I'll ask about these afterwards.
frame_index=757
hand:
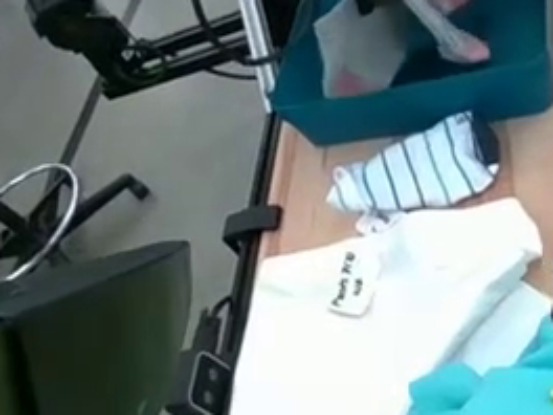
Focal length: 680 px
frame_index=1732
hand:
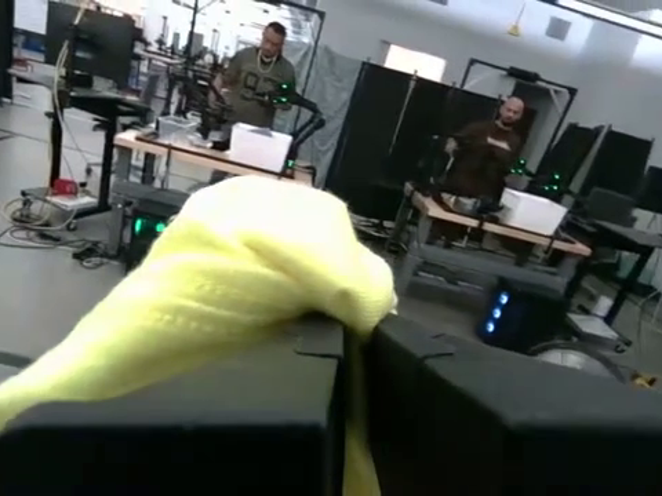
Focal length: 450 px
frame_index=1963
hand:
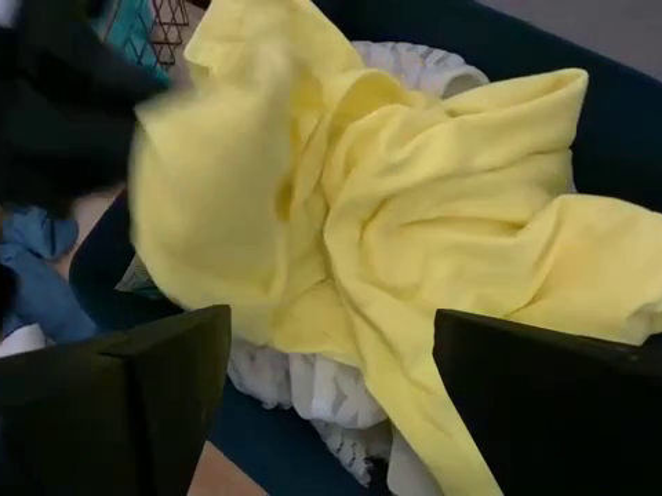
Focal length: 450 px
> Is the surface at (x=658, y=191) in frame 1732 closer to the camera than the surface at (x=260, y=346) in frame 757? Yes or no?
No
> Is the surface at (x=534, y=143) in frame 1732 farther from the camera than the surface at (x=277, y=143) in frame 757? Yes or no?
Yes
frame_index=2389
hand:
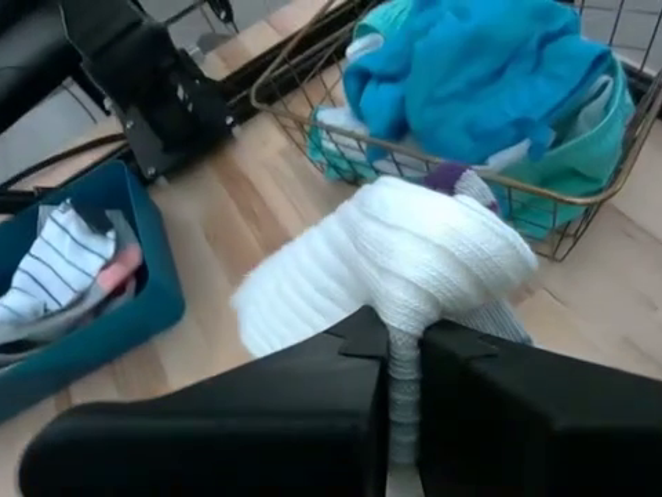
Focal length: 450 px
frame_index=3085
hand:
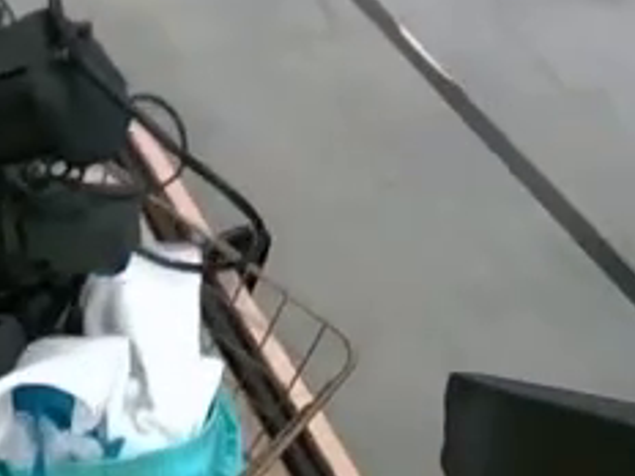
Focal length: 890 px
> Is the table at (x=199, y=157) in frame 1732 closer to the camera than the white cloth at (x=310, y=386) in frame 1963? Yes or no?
No
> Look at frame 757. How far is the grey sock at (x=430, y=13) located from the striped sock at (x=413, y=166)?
Around 13.3 centimetres
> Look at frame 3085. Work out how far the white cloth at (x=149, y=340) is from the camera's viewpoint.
Around 46.6 centimetres
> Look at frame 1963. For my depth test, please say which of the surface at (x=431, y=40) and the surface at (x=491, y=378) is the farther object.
The surface at (x=431, y=40)
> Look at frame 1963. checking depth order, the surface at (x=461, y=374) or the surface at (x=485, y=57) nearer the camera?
The surface at (x=461, y=374)
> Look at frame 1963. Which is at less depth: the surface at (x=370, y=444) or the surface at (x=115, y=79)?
The surface at (x=115, y=79)
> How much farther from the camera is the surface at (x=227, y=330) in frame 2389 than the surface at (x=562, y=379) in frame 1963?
33.6 centimetres
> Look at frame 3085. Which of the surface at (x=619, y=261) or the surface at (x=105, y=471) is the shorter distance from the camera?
The surface at (x=105, y=471)
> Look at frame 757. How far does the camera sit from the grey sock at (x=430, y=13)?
Around 56.8 centimetres
